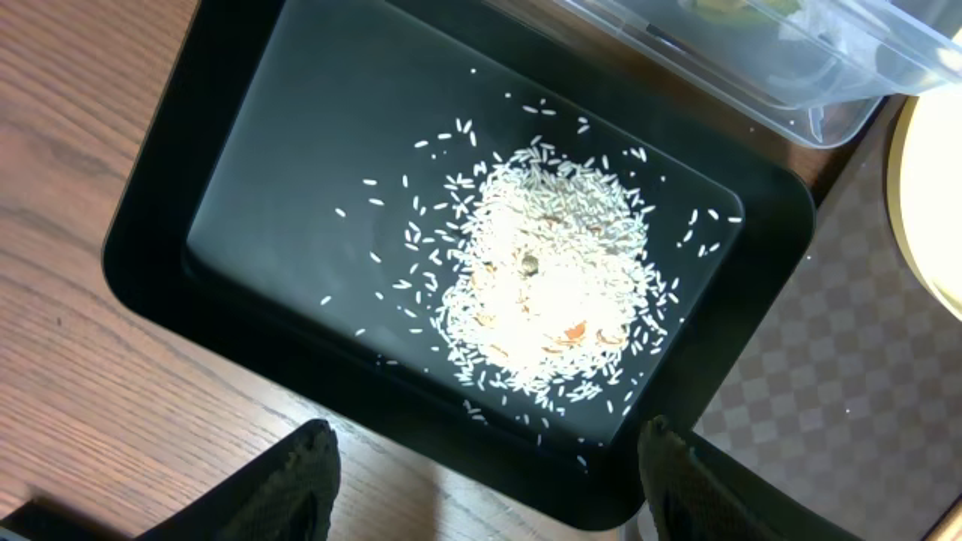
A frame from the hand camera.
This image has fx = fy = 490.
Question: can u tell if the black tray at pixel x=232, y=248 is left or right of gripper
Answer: left

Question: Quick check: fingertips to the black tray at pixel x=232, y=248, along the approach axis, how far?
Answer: 0.159 metres

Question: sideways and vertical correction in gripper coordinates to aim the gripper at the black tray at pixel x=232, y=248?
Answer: left by 0.130 metres; down by 0.028 metres

